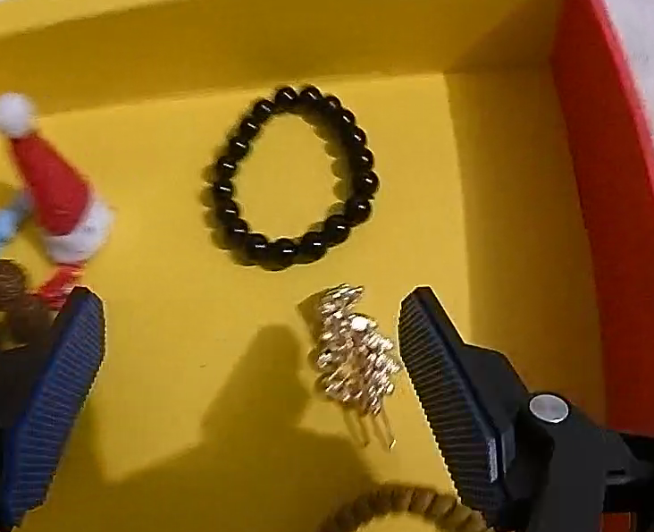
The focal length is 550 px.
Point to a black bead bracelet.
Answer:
(294, 179)

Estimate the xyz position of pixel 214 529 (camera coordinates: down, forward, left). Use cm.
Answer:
(8.5, 15.9, 3.2)

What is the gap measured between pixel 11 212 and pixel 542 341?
0.684ft

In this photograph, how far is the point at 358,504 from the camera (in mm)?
152

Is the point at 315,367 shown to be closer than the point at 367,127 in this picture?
Yes

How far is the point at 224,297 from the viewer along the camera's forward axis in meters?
0.186

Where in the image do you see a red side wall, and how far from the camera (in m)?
(616, 192), 0.147 m

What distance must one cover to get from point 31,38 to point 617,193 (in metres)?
0.224

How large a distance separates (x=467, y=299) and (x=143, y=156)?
13.8 cm

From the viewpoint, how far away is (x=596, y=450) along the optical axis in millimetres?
74

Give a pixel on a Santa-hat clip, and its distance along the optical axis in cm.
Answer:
(57,183), 17.1 cm

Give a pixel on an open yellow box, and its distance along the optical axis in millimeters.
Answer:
[169,478], 167 millimeters

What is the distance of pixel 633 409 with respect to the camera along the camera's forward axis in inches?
5.21

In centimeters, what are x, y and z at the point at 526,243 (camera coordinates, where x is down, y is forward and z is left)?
(-0.5, 17.7, -6.6)

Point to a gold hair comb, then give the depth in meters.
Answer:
[352, 353], 0.168 meters

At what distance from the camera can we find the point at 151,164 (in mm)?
213

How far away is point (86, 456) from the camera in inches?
6.80

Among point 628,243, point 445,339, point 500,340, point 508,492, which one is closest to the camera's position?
point 508,492

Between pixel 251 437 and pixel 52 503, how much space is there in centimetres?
7.8

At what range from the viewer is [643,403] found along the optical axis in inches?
4.98

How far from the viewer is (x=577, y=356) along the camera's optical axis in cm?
16.2

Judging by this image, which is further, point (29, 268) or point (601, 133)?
point (29, 268)
